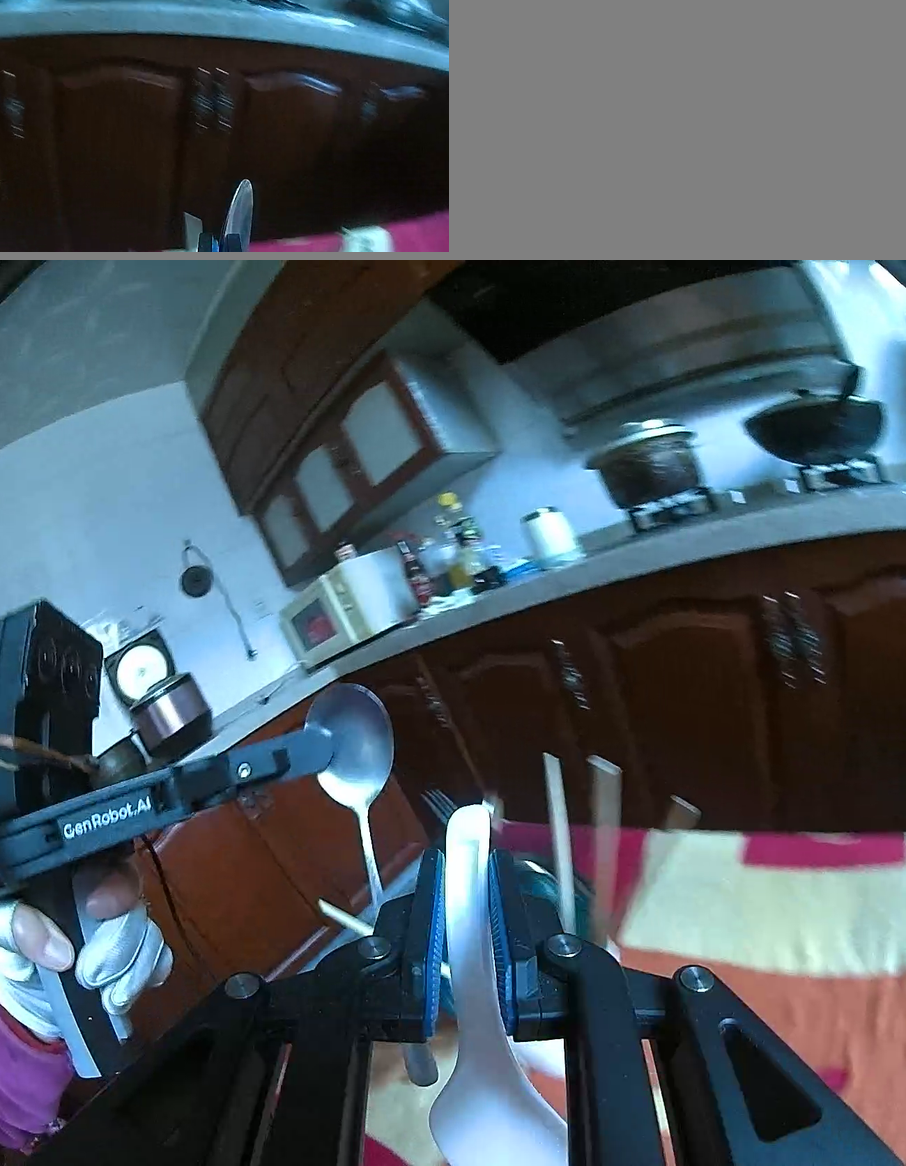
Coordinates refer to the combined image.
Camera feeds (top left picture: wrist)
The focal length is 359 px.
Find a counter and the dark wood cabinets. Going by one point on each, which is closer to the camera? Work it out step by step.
Counter: at (164, 18), depth ≈ 62.1 cm
Dark wood cabinets: at (117, 140), depth ≈ 75.4 cm
Depths: 62.1 < 75.4
Closer to the camera: counter
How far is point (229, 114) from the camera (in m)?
0.79
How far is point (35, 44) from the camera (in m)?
0.59
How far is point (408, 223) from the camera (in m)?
0.54
